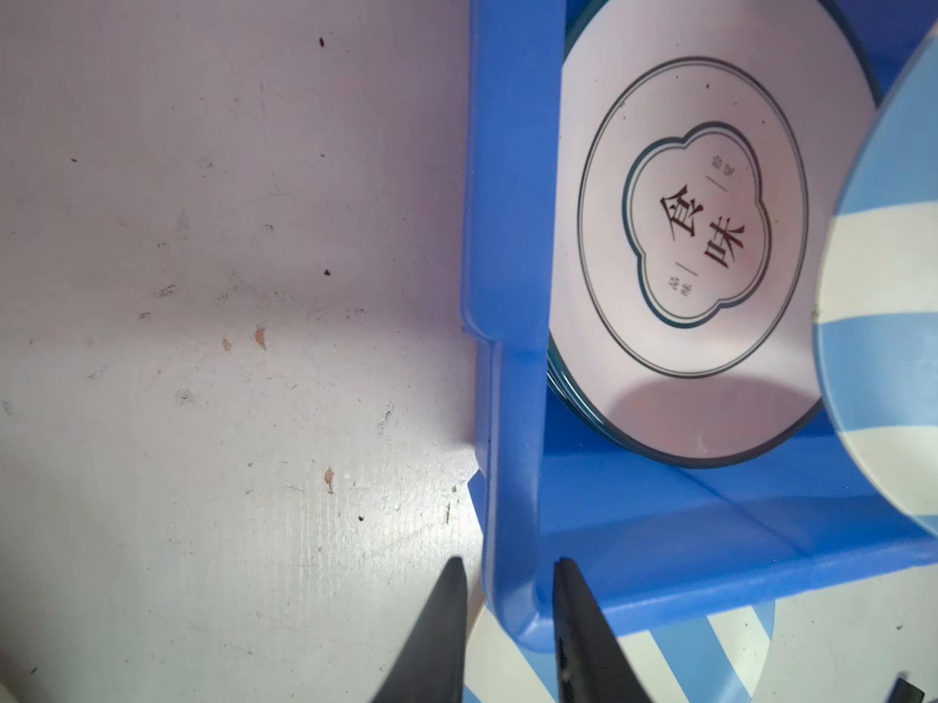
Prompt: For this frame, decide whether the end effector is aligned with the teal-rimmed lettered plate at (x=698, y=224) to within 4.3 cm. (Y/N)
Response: N.

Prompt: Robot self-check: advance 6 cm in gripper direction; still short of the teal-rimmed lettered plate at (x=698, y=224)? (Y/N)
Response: Y.

